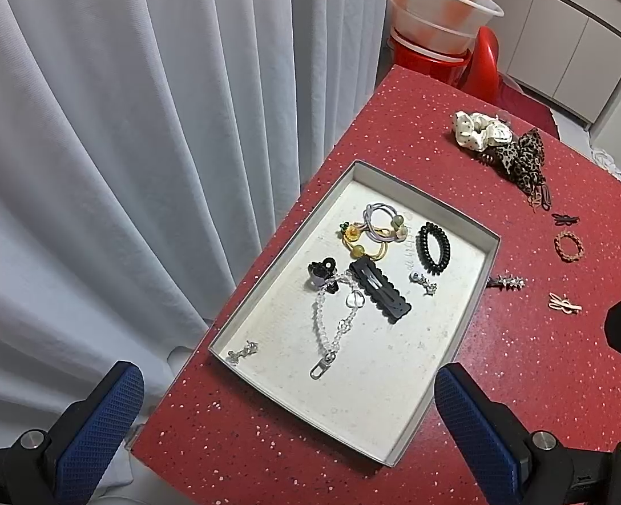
the depth at the shallow grey tray near column 464, row 317?
A. 36.3 centimetres
B. 56.7 centimetres
C. 23.3 centimetres
A.
the depth at the point at column 133, row 128?
A. 62.8 centimetres
B. 35.9 centimetres
B.
the depth at the point at column 428, row 109?
A. 94.7 centimetres
B. 161.9 centimetres
C. 55.4 centimetres
D. 32.4 centimetres
C.
the depth at the point at column 413, row 169?
A. 214.3 centimetres
B. 47.7 centimetres
C. 101.2 centimetres
D. 22.5 centimetres
B.
the depth at the point at column 438, row 227?
A. 24.0 centimetres
B. 72.2 centimetres
C. 41.6 centimetres
C.
the depth at the point at column 427, row 382?
A. 15.8 centimetres
B. 33.4 centimetres
B.
